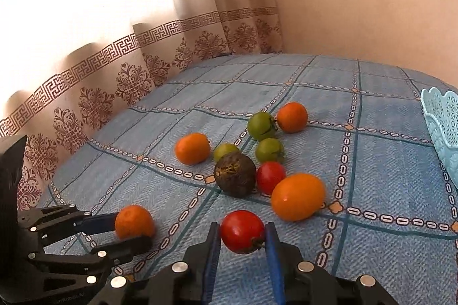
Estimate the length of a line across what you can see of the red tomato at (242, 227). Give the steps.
Real size ~ 2.6 cm
Edge pixels: (242, 210), (242, 254)
Apparent size = 254 - 210 = 44 px
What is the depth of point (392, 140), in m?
0.20
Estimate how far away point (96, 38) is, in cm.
34.6
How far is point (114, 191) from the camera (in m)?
0.23
